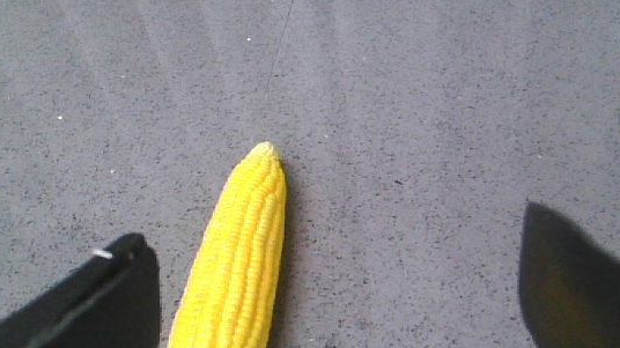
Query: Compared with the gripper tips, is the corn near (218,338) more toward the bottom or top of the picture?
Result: bottom
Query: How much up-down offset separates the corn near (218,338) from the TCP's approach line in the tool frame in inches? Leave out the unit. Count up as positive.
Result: -5.3
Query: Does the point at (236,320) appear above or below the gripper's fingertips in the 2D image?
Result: below
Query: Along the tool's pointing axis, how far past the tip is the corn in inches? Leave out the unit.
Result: 5.2
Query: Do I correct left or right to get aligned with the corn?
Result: left
